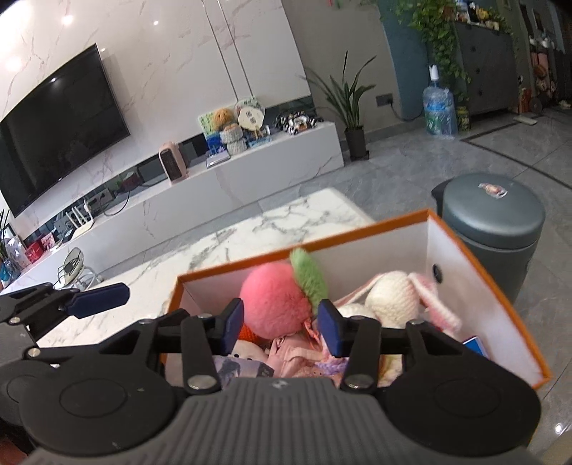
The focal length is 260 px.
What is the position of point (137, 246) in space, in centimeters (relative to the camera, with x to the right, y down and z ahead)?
(-91.6, 4.1, 153.5)

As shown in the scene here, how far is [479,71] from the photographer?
147.3 centimetres

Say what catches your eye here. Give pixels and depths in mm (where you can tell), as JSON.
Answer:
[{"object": "TV", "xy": [60, 121]}, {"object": "box", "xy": [482, 282], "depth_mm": 172}, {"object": "pink plush", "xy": [275, 304], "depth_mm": 239}]

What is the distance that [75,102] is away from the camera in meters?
1.101

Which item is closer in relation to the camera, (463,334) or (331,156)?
(463,334)

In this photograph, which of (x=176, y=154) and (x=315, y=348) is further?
(x=176, y=154)

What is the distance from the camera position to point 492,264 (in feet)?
1.261

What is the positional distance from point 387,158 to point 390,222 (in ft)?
5.159

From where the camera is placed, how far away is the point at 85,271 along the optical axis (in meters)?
1.378

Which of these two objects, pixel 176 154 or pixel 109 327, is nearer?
pixel 109 327

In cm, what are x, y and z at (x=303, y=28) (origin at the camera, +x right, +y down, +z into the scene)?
(14.5, -142.9, 139.2)

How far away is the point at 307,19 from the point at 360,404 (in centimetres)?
202.5

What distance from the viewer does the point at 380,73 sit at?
5.486ft

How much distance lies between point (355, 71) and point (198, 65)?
1103 mm

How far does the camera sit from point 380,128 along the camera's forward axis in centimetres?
191.3

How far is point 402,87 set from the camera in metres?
1.747

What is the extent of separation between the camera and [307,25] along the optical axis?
4.540 feet

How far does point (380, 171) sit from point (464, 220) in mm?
1193
